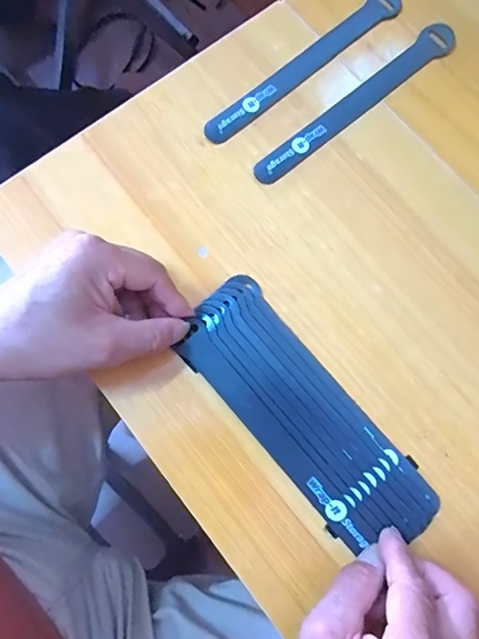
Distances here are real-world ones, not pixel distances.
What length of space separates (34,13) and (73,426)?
890 mm

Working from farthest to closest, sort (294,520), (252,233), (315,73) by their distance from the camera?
(315,73) → (252,233) → (294,520)

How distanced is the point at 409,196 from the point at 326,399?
0.539ft

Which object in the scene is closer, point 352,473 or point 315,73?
point 352,473

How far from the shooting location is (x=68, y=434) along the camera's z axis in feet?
1.237

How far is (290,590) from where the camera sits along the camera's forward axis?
273mm

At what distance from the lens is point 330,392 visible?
302 millimetres

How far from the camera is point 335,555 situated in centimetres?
28.0

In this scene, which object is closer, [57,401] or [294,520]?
[294,520]

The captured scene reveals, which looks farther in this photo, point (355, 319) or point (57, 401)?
point (57, 401)

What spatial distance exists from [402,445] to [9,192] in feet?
1.082

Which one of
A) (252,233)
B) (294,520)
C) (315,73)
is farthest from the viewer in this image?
(315,73)

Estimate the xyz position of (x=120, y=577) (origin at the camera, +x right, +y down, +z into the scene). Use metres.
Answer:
(-0.102, 0.221, 0.386)

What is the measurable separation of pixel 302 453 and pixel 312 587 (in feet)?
0.257

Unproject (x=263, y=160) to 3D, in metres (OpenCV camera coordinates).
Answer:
(0.018, -0.119, 0.338)

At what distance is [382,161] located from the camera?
0.342 meters

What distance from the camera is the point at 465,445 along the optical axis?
29.6 cm

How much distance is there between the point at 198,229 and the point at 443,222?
0.178 meters

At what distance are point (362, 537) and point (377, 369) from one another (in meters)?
0.105

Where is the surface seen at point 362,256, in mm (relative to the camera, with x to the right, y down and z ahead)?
(87, -45, 322)

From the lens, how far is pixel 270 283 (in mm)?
317

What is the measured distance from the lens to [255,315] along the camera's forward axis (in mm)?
310

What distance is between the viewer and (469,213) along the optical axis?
1.065ft
